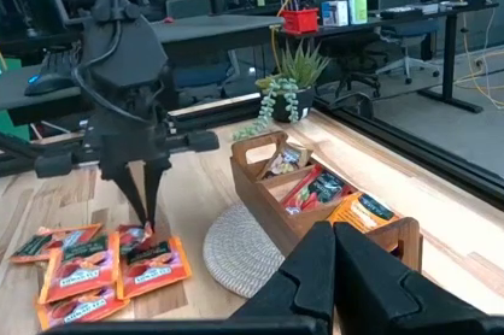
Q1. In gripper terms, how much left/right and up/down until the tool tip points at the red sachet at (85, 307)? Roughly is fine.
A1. left by 20 cm, down by 17 cm

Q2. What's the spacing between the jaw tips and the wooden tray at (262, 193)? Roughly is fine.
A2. 27 cm

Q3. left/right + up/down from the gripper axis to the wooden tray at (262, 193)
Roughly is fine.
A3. left by 5 cm, down by 10 cm

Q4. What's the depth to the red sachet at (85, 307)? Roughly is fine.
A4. 33 cm

